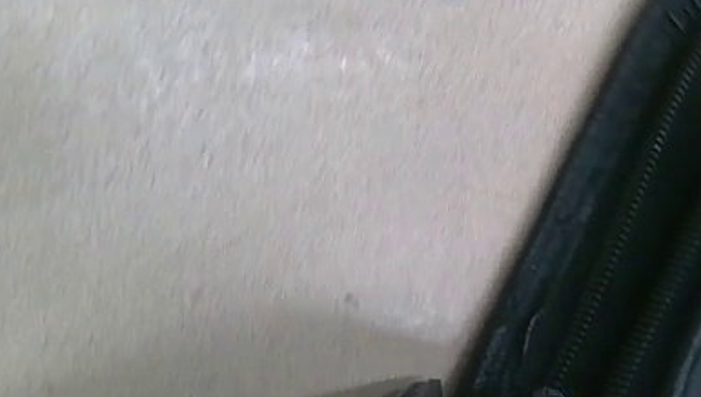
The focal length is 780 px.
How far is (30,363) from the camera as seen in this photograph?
4.86 inches

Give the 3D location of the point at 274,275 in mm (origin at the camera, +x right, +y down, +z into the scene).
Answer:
(-12, 13, 136)

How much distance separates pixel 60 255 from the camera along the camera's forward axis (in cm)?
12.4

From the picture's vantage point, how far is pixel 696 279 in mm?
153

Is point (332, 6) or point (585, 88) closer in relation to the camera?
point (332, 6)

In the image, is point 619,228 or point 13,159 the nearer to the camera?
point 13,159

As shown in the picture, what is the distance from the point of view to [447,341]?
0.150 meters

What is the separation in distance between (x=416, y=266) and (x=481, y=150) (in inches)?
1.02

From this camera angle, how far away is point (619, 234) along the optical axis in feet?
0.519

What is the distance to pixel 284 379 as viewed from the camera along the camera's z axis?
0.138 meters

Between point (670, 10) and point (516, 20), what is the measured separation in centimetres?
4.0

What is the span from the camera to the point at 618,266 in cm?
15.7

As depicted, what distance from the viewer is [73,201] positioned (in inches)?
4.90

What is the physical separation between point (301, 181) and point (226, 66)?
0.021 m

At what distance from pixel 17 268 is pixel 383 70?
65 millimetres

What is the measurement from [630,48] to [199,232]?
0.095 metres

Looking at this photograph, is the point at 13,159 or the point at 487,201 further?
the point at 487,201

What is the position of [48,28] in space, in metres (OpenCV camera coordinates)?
(-0.041, -0.023, 0.123)

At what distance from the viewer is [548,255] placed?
15.6cm

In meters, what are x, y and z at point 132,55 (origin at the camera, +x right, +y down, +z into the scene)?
(-0.031, -0.020, 0.127)

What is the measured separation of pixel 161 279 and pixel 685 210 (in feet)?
0.355
